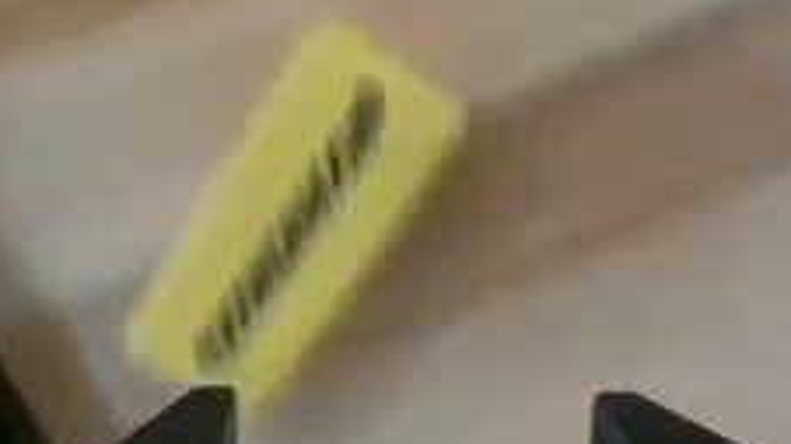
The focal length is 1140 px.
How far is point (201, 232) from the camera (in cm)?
15.1
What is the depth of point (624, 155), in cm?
14.6
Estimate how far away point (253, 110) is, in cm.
15.2
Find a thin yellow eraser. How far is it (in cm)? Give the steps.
Location: (351, 138)
Edge pixels: (215, 175), (367, 275)
Apparent size = √((367 - 215)² + (275 - 175)²) = 182 px
Physical size ≈ 2.4 cm
Distance = focal length × physical size / apparent size = 1140 × 2.4 / 182 = 15.0 cm
